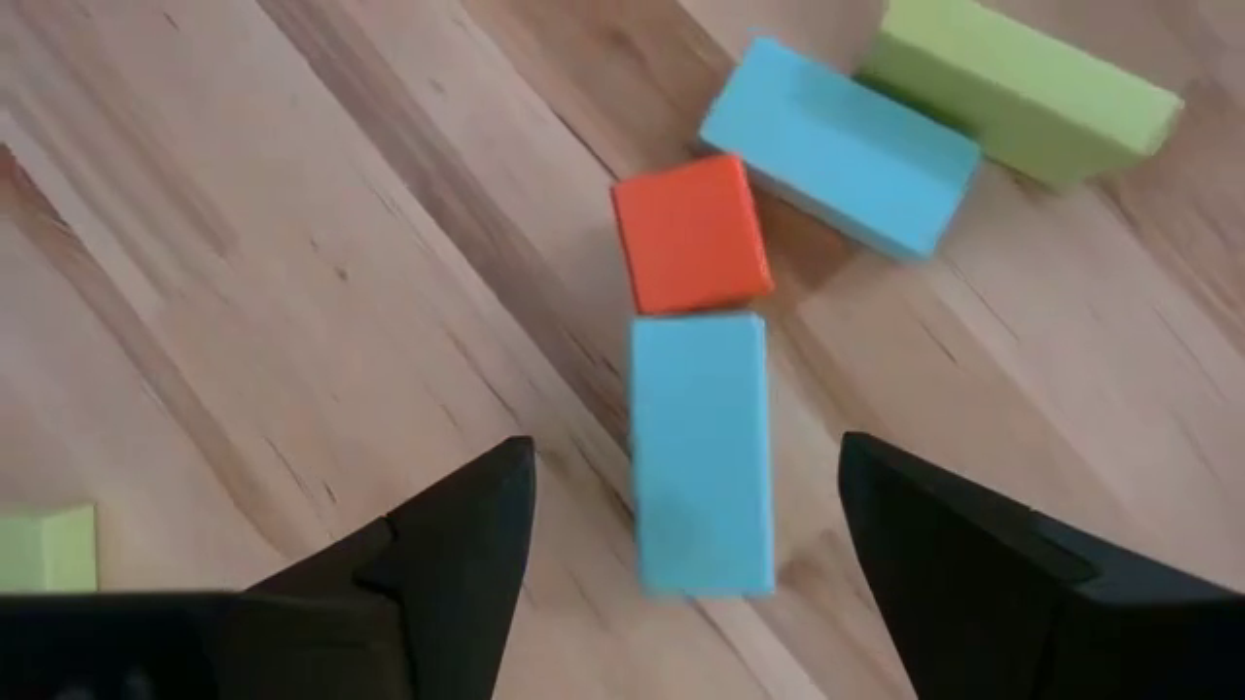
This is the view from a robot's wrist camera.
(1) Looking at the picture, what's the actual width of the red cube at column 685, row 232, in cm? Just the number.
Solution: 3
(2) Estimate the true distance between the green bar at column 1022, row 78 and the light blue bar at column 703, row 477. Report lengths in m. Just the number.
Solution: 0.11
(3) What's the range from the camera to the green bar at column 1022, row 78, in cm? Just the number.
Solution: 13
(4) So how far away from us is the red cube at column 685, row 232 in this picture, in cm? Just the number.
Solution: 14
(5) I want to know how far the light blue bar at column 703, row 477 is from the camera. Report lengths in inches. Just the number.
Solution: 5
